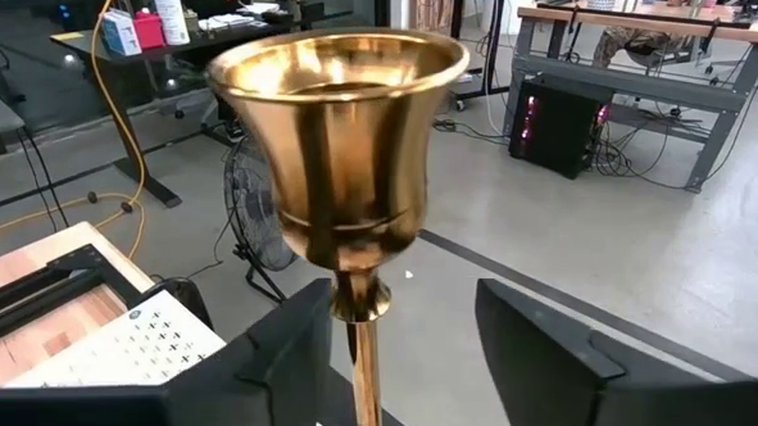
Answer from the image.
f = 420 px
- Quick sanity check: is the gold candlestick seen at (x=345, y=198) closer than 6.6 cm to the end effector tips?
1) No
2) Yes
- 2)
